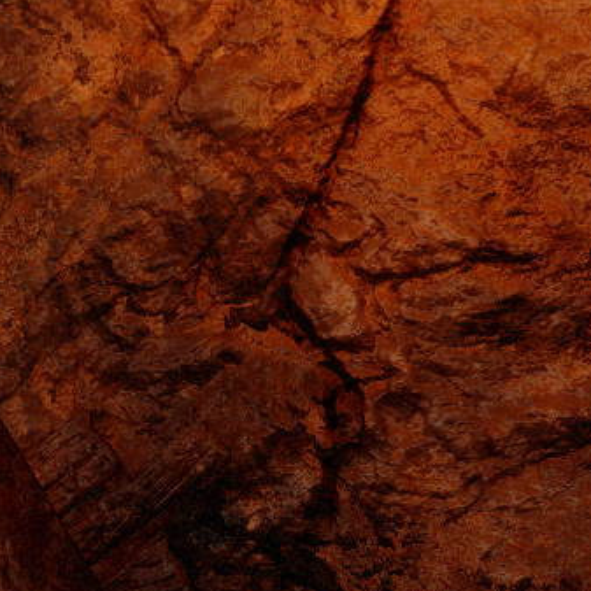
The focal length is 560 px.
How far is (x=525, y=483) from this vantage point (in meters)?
1.76

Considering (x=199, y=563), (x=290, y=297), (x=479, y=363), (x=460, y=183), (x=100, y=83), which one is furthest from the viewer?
(x=100, y=83)

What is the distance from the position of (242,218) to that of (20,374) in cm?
114

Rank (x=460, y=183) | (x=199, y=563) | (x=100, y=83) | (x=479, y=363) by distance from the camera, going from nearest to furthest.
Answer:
(x=460, y=183), (x=479, y=363), (x=199, y=563), (x=100, y=83)

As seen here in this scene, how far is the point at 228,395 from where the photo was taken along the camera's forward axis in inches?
79.3

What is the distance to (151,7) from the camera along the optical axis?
6.99 ft

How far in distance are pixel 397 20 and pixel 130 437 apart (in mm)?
1688

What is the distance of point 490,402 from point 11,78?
7.47 feet

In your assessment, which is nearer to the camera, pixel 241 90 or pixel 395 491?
pixel 395 491

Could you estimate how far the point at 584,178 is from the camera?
5.45 ft

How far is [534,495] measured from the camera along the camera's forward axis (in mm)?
1747

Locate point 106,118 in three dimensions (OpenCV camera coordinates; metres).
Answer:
(-0.75, -0.70, 2.22)

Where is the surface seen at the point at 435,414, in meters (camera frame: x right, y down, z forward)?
(0.44, 0.38, 1.78)

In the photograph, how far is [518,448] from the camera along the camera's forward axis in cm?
177

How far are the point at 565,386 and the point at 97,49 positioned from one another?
82.9 inches

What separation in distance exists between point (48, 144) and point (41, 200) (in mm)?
239

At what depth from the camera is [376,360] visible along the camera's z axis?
5.94 ft

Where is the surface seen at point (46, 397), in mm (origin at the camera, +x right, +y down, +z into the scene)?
(-988, 407, 2189)

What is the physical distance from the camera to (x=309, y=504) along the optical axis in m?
1.90

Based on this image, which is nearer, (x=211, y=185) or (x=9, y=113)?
(x=211, y=185)

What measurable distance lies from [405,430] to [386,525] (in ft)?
1.04

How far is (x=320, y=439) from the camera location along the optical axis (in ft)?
6.24

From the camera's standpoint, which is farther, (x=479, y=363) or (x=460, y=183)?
(x=479, y=363)
